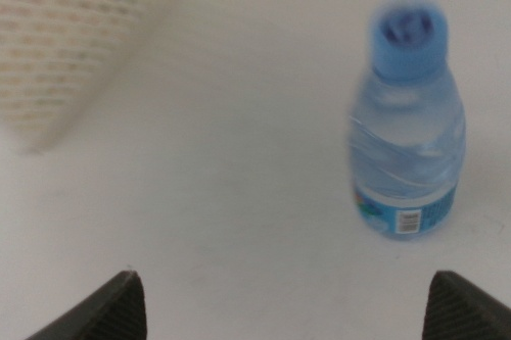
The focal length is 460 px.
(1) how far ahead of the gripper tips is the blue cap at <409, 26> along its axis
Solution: Roughly 0.101 meters ahead of the tips.
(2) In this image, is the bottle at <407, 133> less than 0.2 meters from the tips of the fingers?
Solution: yes
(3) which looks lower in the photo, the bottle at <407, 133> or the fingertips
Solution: The fingertips are lower in the photo.
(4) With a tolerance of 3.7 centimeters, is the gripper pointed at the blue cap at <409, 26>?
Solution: no
